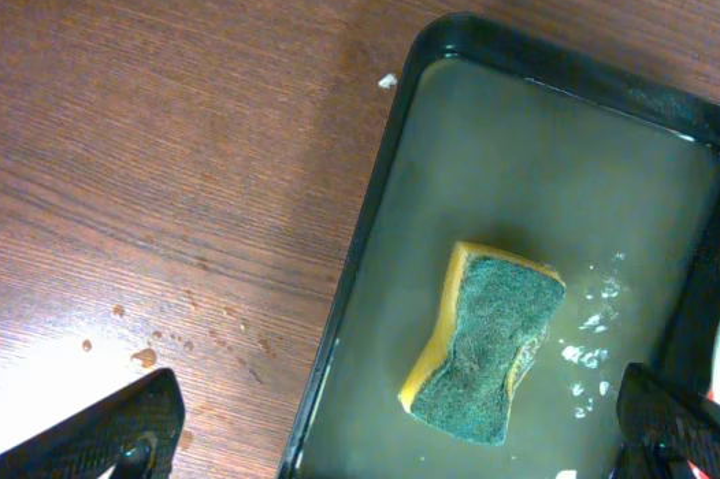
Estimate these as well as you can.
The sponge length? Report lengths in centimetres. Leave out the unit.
9.3
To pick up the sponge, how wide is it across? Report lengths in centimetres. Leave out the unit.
5.9
